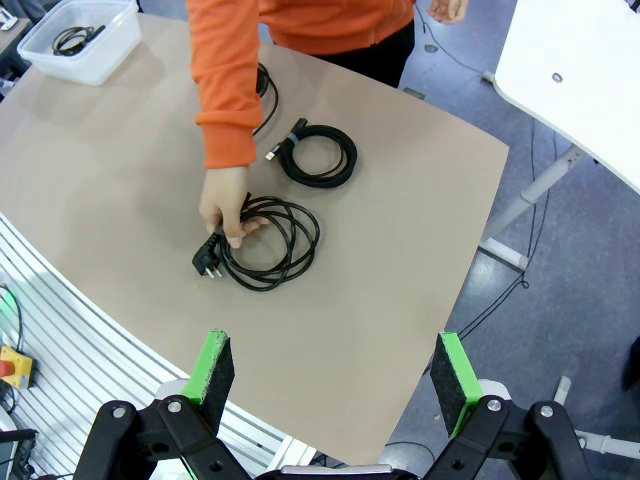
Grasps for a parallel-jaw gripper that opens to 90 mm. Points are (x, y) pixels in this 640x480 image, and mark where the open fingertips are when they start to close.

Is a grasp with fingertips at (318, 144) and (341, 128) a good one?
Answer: Yes

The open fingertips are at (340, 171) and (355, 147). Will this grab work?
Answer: No

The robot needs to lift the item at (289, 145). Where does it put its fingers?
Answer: [[295, 197], [310, 164]]

